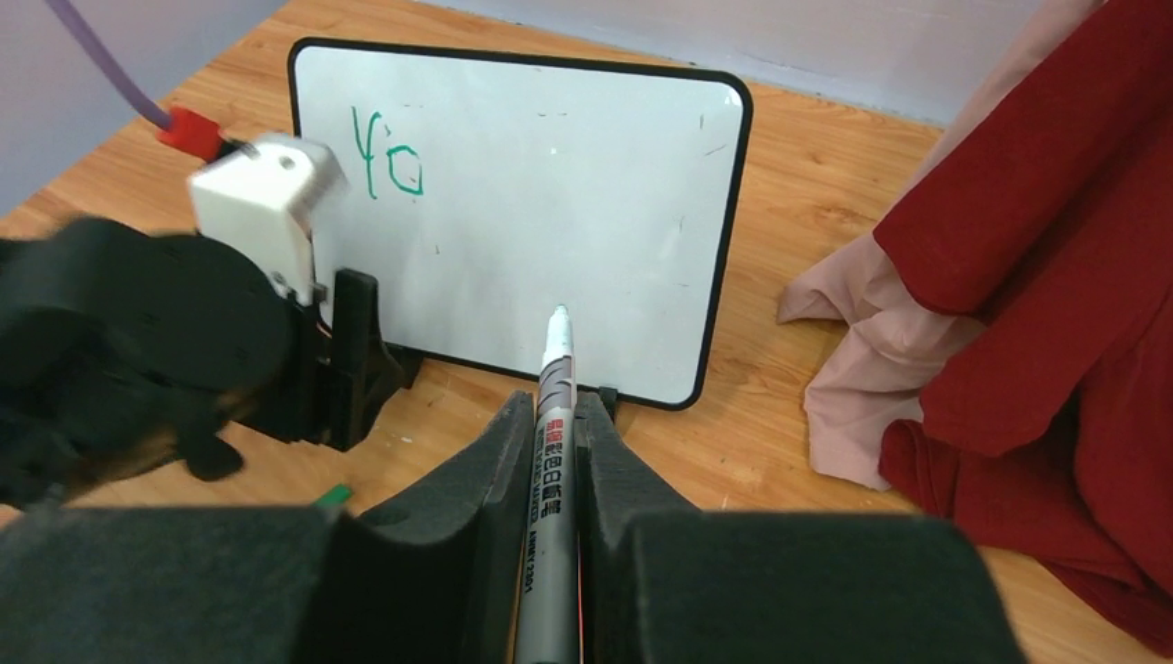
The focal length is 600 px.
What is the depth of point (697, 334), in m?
0.377
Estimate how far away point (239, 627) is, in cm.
3.0
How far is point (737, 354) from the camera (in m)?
0.450
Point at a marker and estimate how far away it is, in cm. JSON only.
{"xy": [548, 614], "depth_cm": 8.4}
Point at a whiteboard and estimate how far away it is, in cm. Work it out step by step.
Location: (544, 169)
Opposite edges: (485, 369), (524, 56)
Span in pixels = √((524 − 485)² + (369 − 56)²) = 315 px
True span ≈ 21.0 cm
Depth = focal length × true span / span in pixels = 600 × 21.0 / 315 = 40.0 cm
